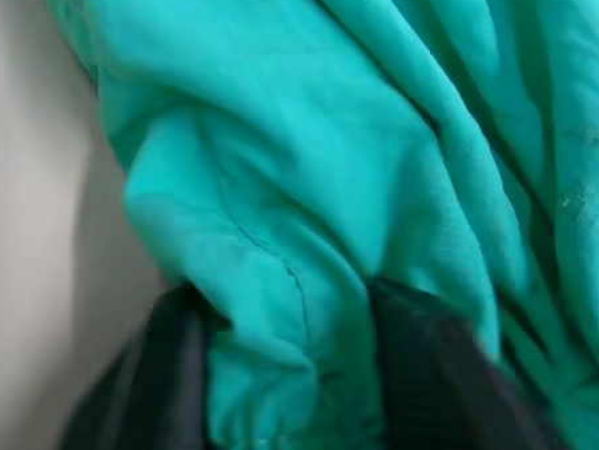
Tell me the distance between the camera and the surface at column 537, row 151. Use meters.
0.107 m
What's the distance from my viewpoint to the surface at column 244, row 116? Use meters.
0.090 m
Let me check the distance from the surface at column 272, row 408 to the surface at column 244, row 116. Use meters.
0.048 m
